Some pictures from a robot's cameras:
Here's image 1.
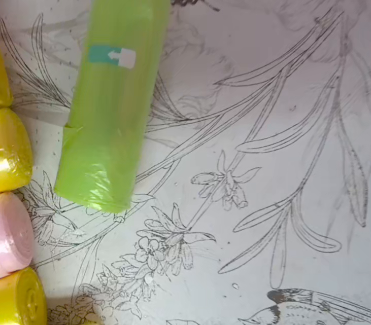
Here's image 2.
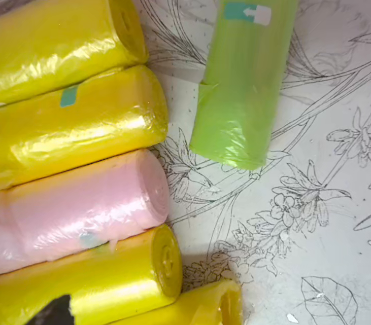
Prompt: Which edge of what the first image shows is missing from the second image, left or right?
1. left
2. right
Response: 2

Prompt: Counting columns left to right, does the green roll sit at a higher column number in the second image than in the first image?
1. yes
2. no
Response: 1

